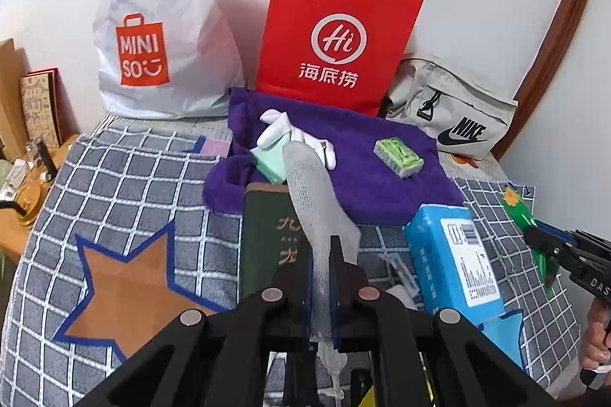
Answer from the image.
### Is a left pan the correct fix for the checked cover @ x=122, y=179 being off-centre?
yes

### Starting from the centre of the picture, which direction leads toward the checked cover @ x=122, y=179, right or left?
left

